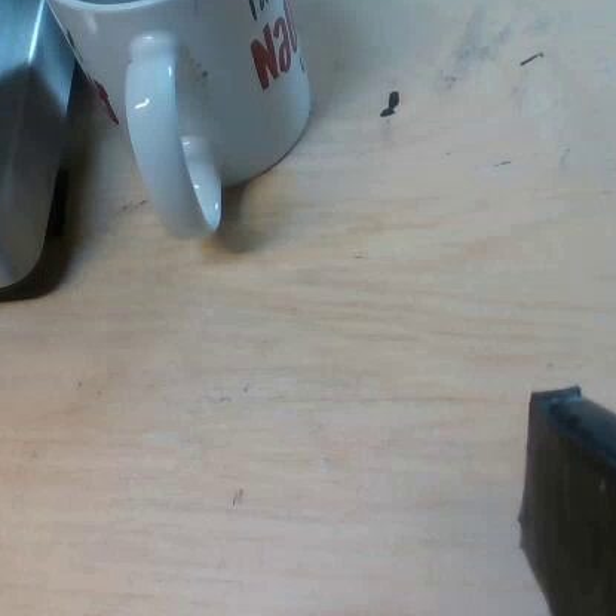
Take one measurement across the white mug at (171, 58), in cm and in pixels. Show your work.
Actual size ≈ 7.6 cm
Opposite edges: (89, 77), (296, 31)
Apparent size = sqrt((296 - 89)^2 + (77 - 31)^2) = 212 px
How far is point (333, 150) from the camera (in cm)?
35.4
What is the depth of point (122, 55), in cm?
29.8
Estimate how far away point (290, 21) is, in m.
0.328
